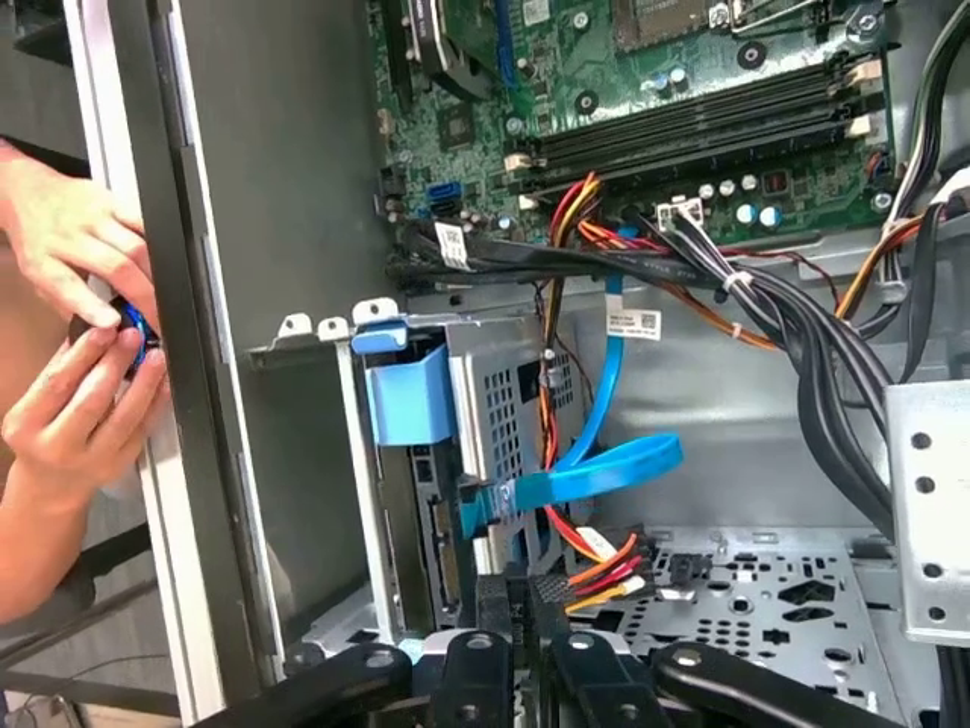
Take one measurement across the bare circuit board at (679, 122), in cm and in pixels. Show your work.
Actual size ≈ 24.8 cm
Endpoints: (378, 122), (888, 122)
Size in the image = 888 - 378 = 510 px
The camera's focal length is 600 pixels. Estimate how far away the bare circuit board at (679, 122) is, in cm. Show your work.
Distance from the camera = focal length · actual size / size in the image = 600 · 24.8 / 510 = 29.2 cm
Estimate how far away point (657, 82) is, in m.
0.28
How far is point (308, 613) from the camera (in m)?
0.24
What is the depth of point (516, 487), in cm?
21.1
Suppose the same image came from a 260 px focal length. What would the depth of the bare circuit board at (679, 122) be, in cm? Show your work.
Distance from the camera = focal length · actual size / size in the image = 260 · 24.8 / 510 = 12.6 cm
